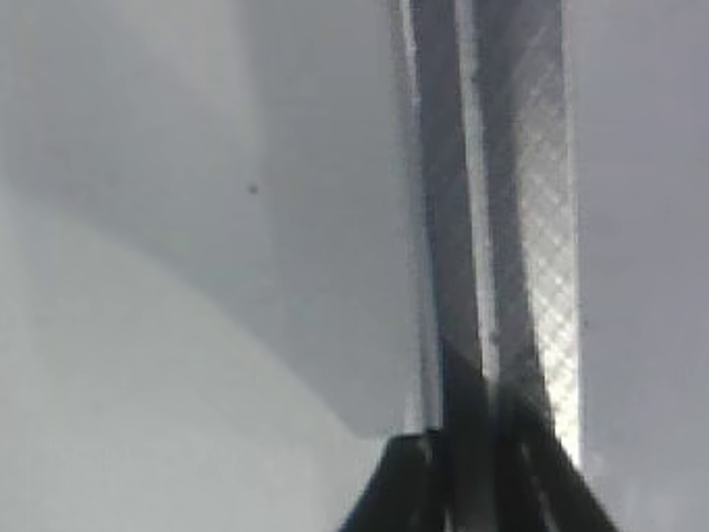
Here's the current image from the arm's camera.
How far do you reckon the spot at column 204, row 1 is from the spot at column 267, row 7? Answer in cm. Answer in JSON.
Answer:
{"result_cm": 0.7}
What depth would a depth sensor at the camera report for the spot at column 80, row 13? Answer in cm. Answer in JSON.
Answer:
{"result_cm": 11.9}
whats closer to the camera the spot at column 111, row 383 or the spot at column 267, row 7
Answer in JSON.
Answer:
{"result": "spot at column 267, row 7"}
